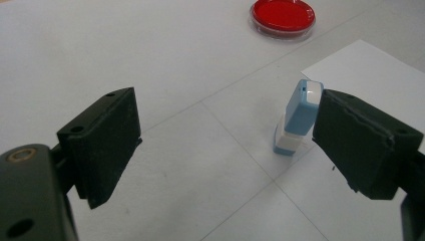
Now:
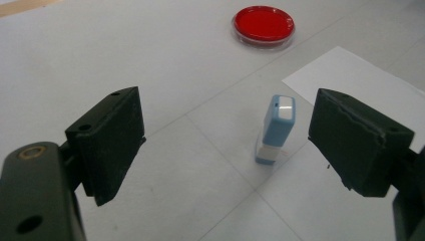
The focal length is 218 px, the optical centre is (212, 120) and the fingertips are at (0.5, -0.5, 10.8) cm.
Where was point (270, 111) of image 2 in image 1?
[295, 96]
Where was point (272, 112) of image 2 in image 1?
[298, 97]
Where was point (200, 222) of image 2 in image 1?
[216, 211]
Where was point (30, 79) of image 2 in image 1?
[43, 60]
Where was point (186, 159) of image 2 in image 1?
[202, 146]
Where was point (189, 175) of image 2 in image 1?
[205, 162]
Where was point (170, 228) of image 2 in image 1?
[184, 215]
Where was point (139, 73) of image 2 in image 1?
[154, 58]
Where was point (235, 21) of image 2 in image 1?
[253, 10]
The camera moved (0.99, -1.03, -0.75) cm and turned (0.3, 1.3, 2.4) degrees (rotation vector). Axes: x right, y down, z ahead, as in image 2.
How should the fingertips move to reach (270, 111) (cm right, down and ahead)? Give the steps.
In image 1: (295, 96)
Lens distortion: small
Corrected for the turn = (295, 96) rotated by (-0.3, -1.3, -2.4) degrees = (288, 94)
Shift in x = 288 − 270 = 18 px
Pixels from centre = 288 − 212 = 76 px
Depth = (focal length × move right − pixels from centre × move ahead) ÷ shift = (218 × 0.99 − 76 × (-0.75)) ÷ 18 = (215.82 − (-57)) ÷ 18 = 272.82 ÷ 18 = 15.2 cm
Right of the camera = (x − centre x) × depth ÷ focal length = (270 − 212) × 15.2 ÷ 218 = 4.0 cm
Down from the camera = (y − centre y) × depth ÷ focal length = (111 − 120) × 15.2 ÷ 218 = -0.6 cm
Offset = (right, down, depth) − fingertips = (4.0, -0.6, 15.2) − (0.5, -0.5, 10.8) = (3.5, -0.1, 4.4) cm
Between the fingers? no
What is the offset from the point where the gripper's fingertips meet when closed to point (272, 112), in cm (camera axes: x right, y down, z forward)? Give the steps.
In image 1: (298, 97)
Lens distortion: small
Corrected for the turn = (298, 97) rotated by (-0.3, -1.3, -2.4) degrees = (291, 95)
Shift in x = 291 − 272 = 19 px
Pixels from centre = 291 − 212 = 79 px
Depth = (focal length × move right − pixels from centre × move ahead) ÷ shift = (218 × 0.99 − 79 × (-0.75)) ÷ 19 = (215.82 − (-59.25)) ÷ 19 = 275.07 ÷ 19 = 14.5 cm
Right of the camera = (x − centre x) × depth ÷ focal length = (272 − 212) × 14.5 ÷ 218 = 4.0 cm
Down from the camera = (y − centre y) × depth ÷ focal length = (112 − 120) × 14.5 ÷ 218 = -0.5 cm
Offset = (right, down, depth) − fingertips = (4.0, -0.5, 14.5) − (0.5, -0.5, 10.8) = (3.5, 0.0, 3.7) cm
Between the fingers? no
